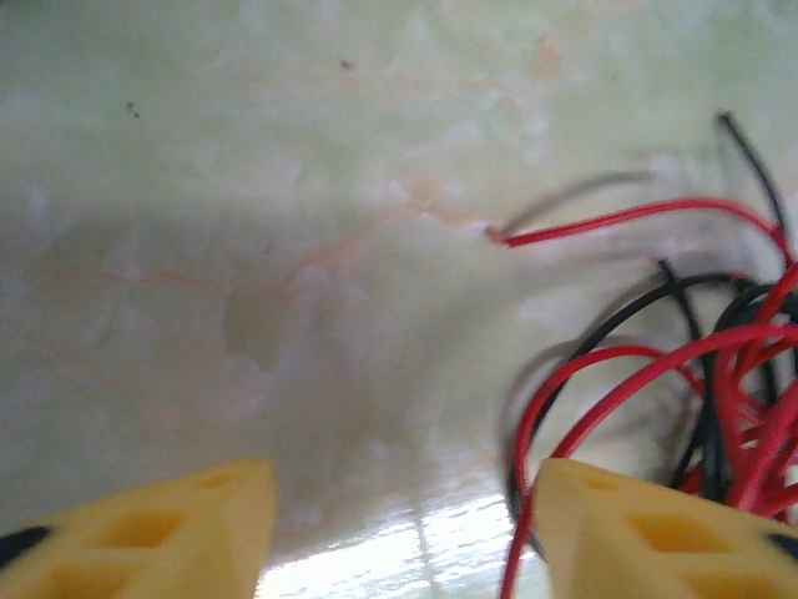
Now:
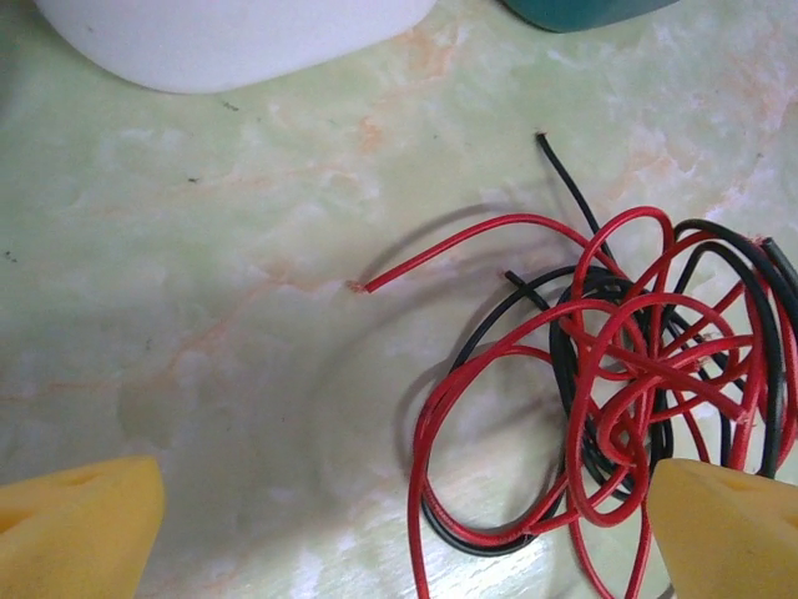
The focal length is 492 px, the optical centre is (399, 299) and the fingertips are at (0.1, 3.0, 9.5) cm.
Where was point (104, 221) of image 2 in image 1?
[240, 91]
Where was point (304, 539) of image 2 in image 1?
[398, 504]
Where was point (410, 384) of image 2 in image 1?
[534, 357]
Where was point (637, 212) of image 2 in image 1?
out of view
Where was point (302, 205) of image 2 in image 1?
[460, 124]
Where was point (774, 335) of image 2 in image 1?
out of view
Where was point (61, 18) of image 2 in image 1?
out of view
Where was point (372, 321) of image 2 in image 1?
[510, 276]
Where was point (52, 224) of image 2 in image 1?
[184, 81]
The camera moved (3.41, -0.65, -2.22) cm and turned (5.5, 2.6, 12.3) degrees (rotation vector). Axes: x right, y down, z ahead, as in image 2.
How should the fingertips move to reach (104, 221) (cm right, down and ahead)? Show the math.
Same point in image 1: (240, 91)
Lens distortion: small
Without the rotation = (240, 91) rotated by (-5.5, -2.6, -12.3) degrees = (185, 181)
Parallax in x = 185 − 104 = 81 px
Pixels from centre = 185 − 399 = -214 px
Depth = (focal length × move right − pixels from centre × move ahead) ÷ parallax = (492 × 3.41 − (-214) × (-2.22)) ÷ 81 = (1677.72 − 475.08) ÷ 81 = 1202.64 ÷ 81 = 14.8 cm
Right of the camera = (x − centre x) × depth ÷ focal length = (104 − 399) × 14.8 ÷ 492 = -8.9 cm
Down from the camera = (y − centre y) × depth ÷ focal length = (221 − 299) × 14.8 ÷ 492 = -2.3 cm
From the fingertips = (right, down, depth) − fingertips = (-8.9, -2.3, 14.8) − (0.1, 3.0, 9.5) = (-9.0, -5.3, 5.3) cm
Would the fingertips close on that exact spot? no
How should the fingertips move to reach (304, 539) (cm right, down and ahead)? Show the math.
Same point in image 1: (398, 504)
Lens distortion: small
Without the rotation = (398, 504) rotated by (-5.5, -2.6, -12.3) degrees = (426, 559)
Parallax in x = 426 − 304 = 122 px
Pixels from centre = 426 − 399 = 27 px
Depth = (focal length × move right − pixels from centre × move ahead) ÷ parallax = (492 × 3.41 − 27 × (-2.22)) ÷ 122 = (1677.72 − (-59.94)) ÷ 122 = 1737.66 ÷ 122 = 14.2 cm
Right of the camera = (x − centre x) × depth ÷ focal length = (304 − 399) × 14.2 ÷ 492 = -2.7 cm
Down from the camera = (y − centre y) × depth ÷ focal length = (539 − 299) × 14.2 ÷ 492 = 6.9 cm
From the fingertips = (right, down, depth) − fingertips = (-2.7, 6.9, 14.2) − (0.1, 3.0, 9.5) = (-2.8, 3.9, 4.7) cm
Would the fingertips close on that exact spot? no
